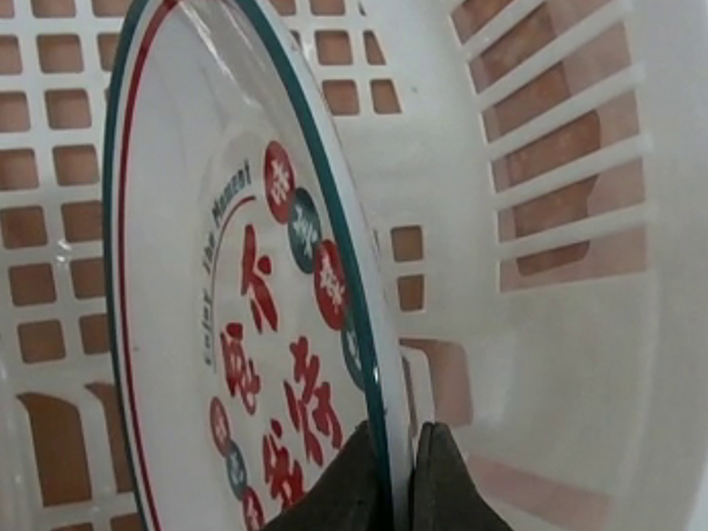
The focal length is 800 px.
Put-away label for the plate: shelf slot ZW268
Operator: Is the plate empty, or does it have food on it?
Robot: Empty
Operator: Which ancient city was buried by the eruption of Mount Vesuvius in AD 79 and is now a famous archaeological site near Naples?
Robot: The city was Pompeii.
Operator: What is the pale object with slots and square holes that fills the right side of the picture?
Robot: It is a pale plastic basket or dish rack.
Operator: Distance of the rack seen at (x=584, y=162) from the lens? In inches, please. Format: JSON
Robot: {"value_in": 11.0}
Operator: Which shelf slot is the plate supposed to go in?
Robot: The plate is supposed to go in shelf slot ZW268.
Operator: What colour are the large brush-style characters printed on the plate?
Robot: Red
